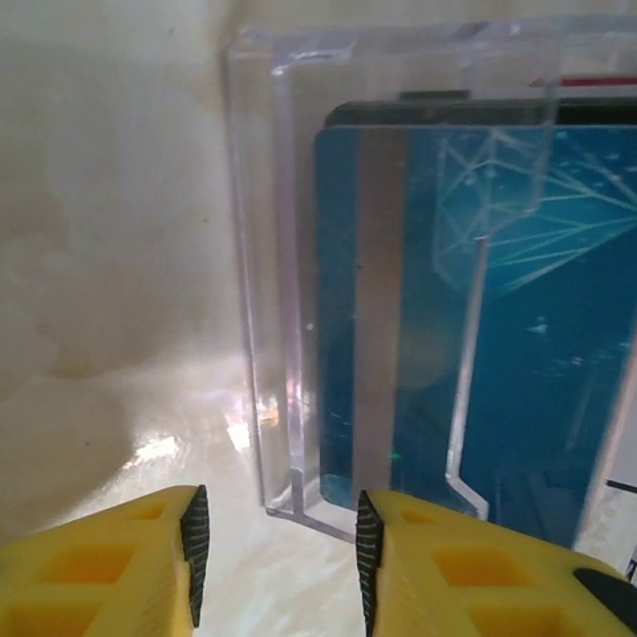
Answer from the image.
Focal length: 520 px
Swiping the blue card at pixel (554, 398) toward the gripper: left or right, from the camera's view?
left
Measuring x from the photo's centre, increasing to the left, is the blue card at pixel (554, 398)'s horizontal error positive or negative?
negative
